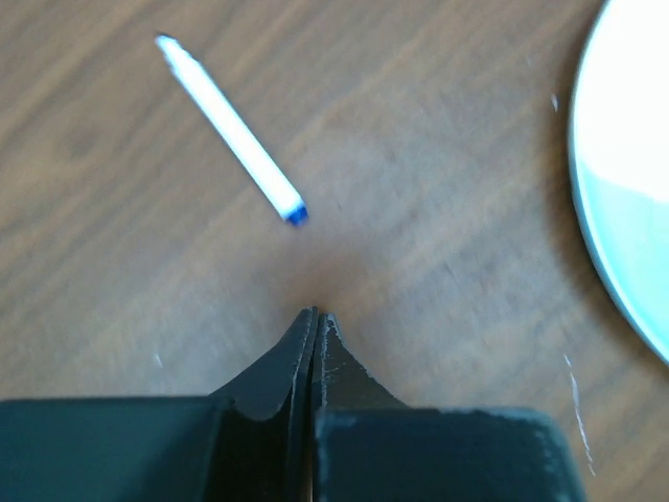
(1) If you had to point to where the glossy glazed plate at (x=619, y=135) isn't, would you point left or right of centre?
Solution: Left.
(2) Would the glossy glazed plate at (x=619, y=135) be on the left or right hand side of a person looking over the camera's shoulder?
Solution: Right.
